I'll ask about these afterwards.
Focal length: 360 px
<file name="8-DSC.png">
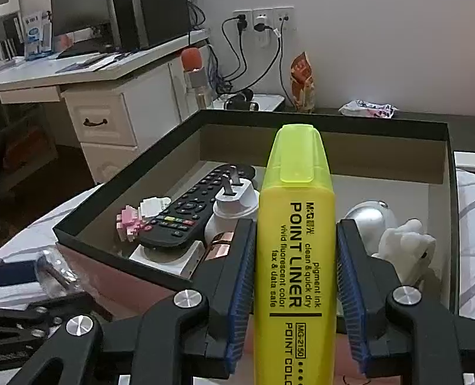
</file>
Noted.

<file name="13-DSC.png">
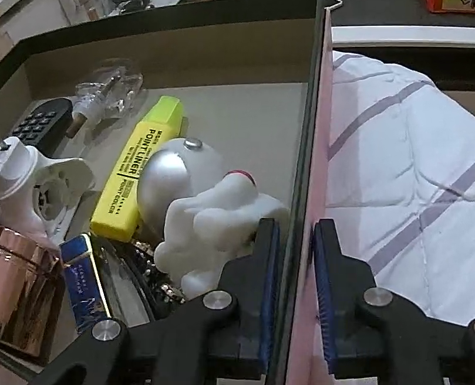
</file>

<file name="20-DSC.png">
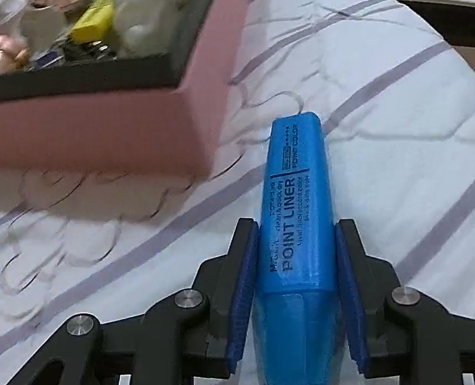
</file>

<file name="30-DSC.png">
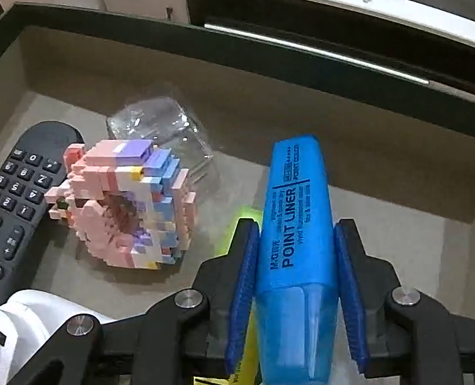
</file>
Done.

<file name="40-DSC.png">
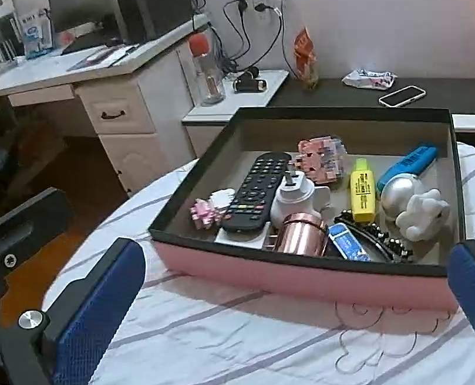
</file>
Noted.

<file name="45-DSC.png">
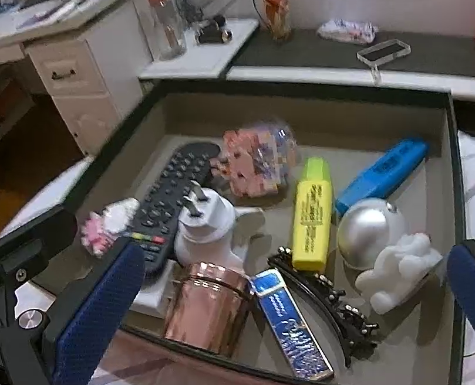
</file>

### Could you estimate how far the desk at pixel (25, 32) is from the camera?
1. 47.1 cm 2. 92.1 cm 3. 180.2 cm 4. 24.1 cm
2

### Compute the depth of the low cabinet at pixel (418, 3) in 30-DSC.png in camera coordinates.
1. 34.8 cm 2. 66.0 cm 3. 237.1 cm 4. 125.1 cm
2

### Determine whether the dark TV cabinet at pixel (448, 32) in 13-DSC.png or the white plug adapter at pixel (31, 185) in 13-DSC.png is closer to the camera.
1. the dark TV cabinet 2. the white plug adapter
2

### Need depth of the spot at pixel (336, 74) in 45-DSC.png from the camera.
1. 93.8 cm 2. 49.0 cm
1

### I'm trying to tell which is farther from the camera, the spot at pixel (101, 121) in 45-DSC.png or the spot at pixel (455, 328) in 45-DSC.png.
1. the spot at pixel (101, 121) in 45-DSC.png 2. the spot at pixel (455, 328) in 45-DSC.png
1

